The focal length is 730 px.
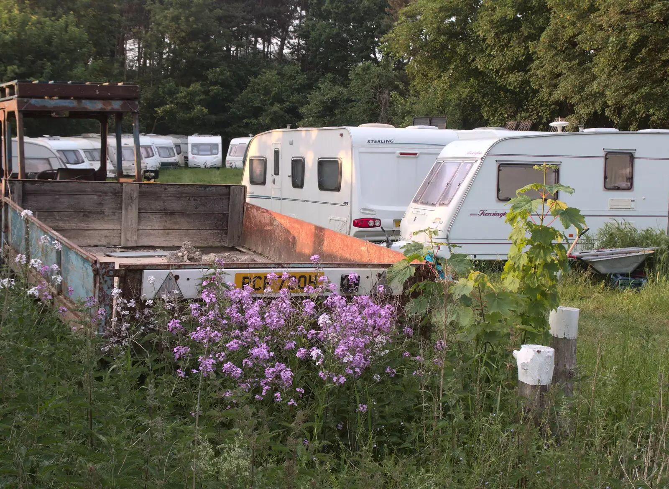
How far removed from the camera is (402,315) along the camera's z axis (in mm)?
4902

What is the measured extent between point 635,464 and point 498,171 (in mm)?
7503

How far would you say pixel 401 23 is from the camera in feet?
90.4

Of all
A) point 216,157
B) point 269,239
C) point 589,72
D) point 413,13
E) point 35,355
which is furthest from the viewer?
point 216,157

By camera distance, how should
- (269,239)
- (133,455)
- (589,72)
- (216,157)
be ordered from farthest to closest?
(216,157) > (589,72) > (269,239) > (133,455)

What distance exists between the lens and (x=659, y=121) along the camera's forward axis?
1845cm

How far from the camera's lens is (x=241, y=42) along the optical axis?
175 feet

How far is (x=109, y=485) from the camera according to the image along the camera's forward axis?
105 inches

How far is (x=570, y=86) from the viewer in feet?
64.4

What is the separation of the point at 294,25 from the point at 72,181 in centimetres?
5138

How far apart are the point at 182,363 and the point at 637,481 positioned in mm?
2369

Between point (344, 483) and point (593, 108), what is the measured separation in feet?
59.4

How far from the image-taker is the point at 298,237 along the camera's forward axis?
7.49m

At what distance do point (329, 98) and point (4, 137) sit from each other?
32.1m

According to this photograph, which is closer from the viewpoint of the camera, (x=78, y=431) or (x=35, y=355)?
(x=78, y=431)

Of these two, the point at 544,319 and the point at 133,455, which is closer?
the point at 133,455

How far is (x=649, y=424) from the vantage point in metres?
4.10

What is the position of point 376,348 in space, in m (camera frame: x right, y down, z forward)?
(0.24, 0.60, 4.18)

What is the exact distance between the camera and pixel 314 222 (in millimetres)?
12914

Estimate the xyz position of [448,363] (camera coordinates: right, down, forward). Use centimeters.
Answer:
(64, 67, 409)

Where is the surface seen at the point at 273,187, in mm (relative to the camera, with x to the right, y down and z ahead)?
(-1236, -1151, 14734)

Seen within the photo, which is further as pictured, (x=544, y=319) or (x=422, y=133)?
(x=422, y=133)

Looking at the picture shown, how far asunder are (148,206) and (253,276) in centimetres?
498
